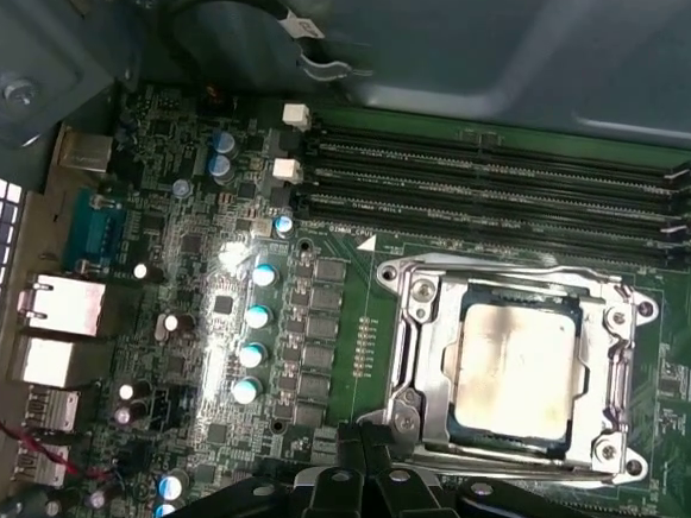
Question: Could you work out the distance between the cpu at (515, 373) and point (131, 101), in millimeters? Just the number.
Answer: 179

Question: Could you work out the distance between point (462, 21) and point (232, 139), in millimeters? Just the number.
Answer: 88

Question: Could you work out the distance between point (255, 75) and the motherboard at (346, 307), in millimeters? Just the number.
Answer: 93

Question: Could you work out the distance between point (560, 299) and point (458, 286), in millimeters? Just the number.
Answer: 38

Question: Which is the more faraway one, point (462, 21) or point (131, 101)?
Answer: point (131, 101)

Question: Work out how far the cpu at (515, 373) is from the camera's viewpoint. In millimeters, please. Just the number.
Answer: 165

